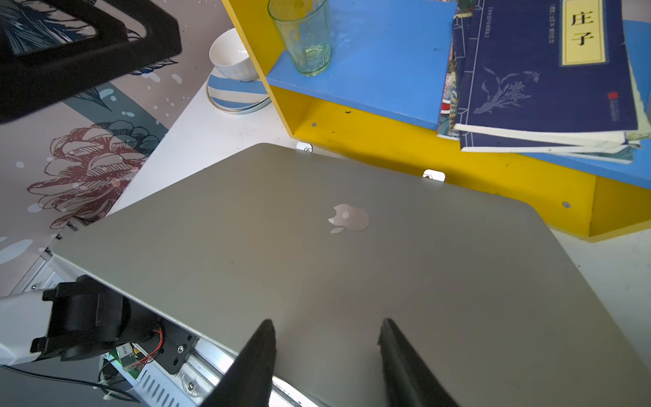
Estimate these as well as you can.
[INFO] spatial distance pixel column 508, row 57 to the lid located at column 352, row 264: 28.0 cm
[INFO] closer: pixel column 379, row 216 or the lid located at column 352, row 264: the lid located at column 352, row 264
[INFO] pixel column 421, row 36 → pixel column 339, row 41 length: 11.8 cm
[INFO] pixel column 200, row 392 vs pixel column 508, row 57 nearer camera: pixel column 508, row 57
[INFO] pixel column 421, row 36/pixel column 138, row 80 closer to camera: pixel column 421, row 36
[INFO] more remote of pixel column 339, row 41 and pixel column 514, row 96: pixel column 339, row 41
